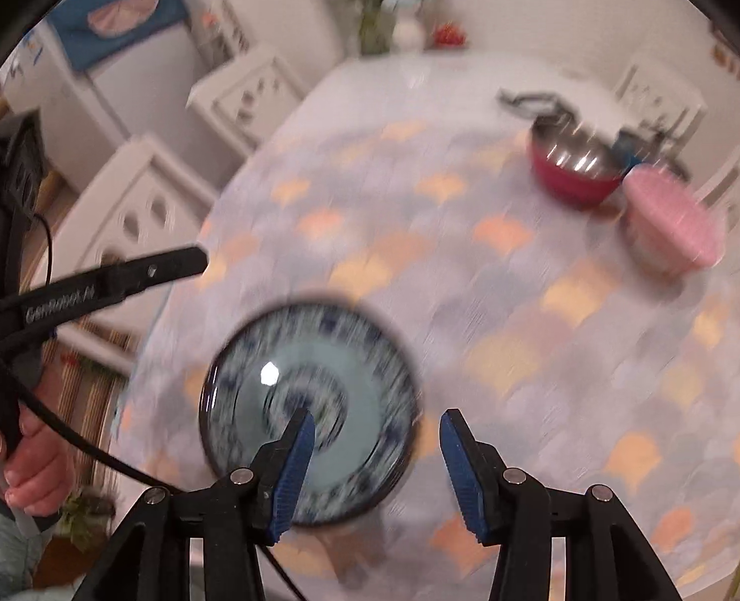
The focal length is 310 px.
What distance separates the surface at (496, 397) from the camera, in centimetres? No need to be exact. 20 cm
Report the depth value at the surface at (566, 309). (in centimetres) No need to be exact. 22 cm
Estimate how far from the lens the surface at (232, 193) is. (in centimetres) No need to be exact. 41 cm
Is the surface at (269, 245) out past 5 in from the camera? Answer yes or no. yes
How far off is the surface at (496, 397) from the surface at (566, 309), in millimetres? 100 mm
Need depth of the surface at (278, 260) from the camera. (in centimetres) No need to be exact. 31 cm
